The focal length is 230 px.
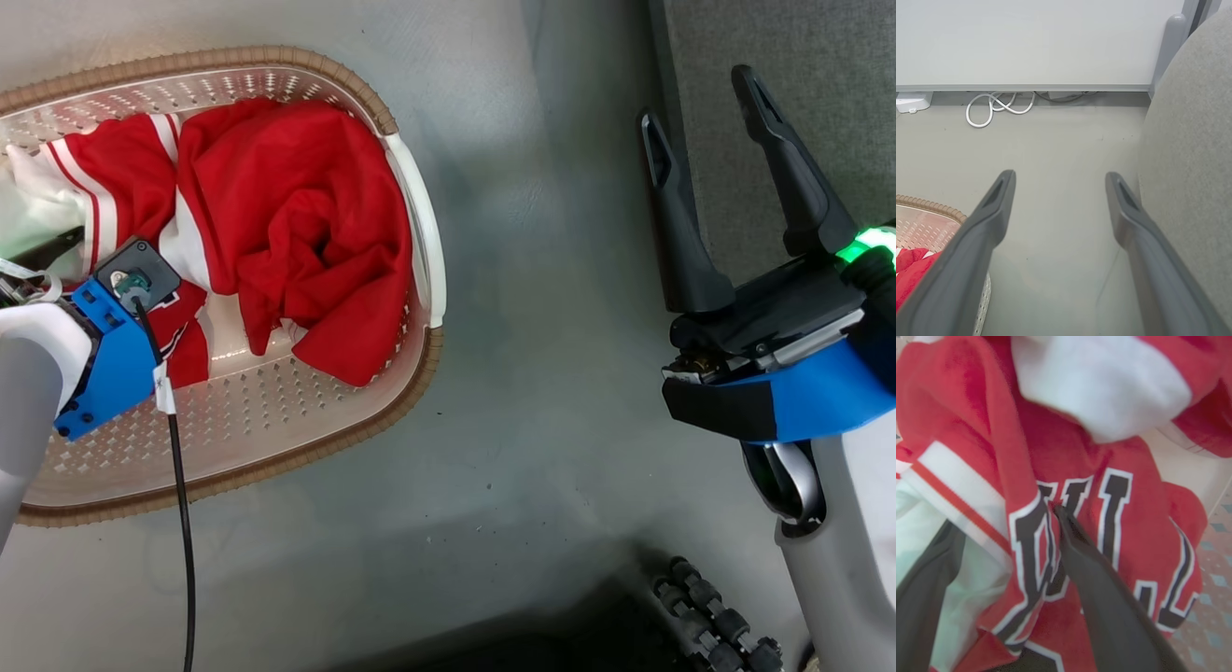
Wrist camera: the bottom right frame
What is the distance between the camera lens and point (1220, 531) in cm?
13.0

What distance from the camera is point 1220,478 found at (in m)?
0.14

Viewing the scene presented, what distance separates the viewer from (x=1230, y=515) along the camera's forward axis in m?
0.13

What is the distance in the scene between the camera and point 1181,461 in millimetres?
143
